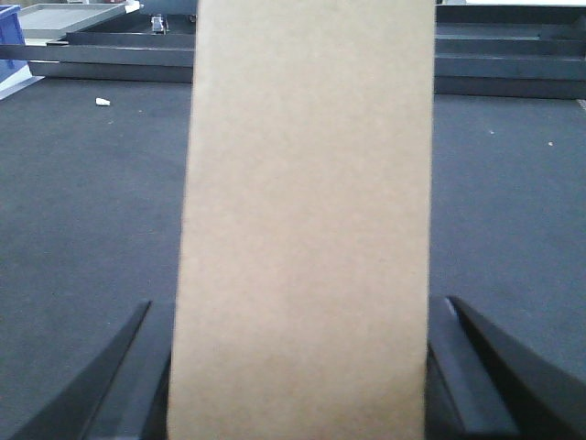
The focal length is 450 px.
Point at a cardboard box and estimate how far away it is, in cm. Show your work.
Pixel: (306, 211)
Endpoints: (182, 217), (429, 222)
Apparent span = √((429 - 182)² + (222 - 217)²) = 247 px
Actual span ≈ 4.8 cm
Distance from the camera = focal length · actual span / apparent span = 450 · 4.8 / 247 = 8.7 cm
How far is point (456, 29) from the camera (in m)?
1.65
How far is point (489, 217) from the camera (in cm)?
62.9
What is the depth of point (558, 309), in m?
0.49
